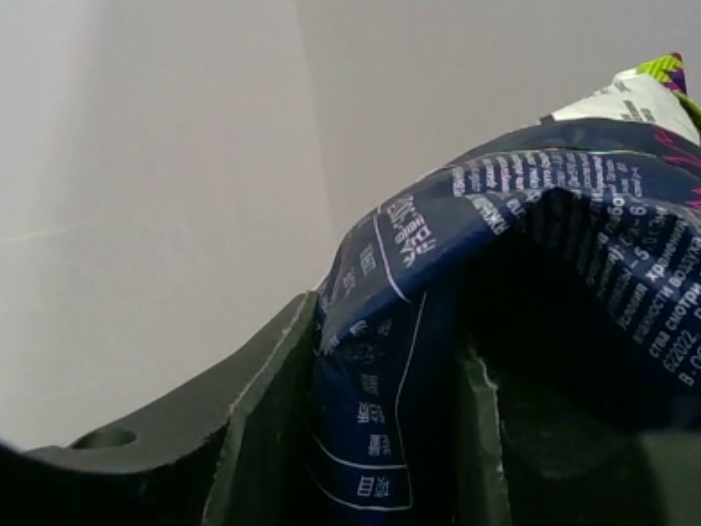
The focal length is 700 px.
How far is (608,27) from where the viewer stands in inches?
25.30

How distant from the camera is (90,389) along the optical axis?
2.712 feet

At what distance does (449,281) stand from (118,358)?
789 millimetres

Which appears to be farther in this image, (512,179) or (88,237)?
(88,237)

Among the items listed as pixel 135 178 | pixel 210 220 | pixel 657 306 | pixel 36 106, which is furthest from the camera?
pixel 210 220

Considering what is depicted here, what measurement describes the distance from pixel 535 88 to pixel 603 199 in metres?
0.638

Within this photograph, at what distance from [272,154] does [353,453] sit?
743 mm

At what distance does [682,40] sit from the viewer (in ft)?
2.065

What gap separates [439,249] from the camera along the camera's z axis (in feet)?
0.309

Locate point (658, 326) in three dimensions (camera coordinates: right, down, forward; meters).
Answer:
(0.042, 0.009, 0.093)

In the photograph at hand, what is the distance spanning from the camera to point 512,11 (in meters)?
0.666

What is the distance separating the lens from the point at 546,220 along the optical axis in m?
0.099

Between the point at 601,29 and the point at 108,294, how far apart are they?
58.7 cm

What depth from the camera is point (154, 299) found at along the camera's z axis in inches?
32.38

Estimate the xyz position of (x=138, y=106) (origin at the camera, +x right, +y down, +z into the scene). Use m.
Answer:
(-0.217, -0.162, 0.736)

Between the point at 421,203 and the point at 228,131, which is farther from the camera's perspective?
the point at 228,131

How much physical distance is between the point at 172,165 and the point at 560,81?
420mm

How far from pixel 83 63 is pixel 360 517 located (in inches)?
27.21

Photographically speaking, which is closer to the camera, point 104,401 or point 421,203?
point 421,203

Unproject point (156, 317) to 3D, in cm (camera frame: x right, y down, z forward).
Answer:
(-22.1, 6.2, 83.2)

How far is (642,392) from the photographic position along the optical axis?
0.331 ft

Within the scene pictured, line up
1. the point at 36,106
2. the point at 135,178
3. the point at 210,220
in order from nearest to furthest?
the point at 36,106 → the point at 135,178 → the point at 210,220

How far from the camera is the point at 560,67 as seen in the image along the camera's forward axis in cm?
67.3
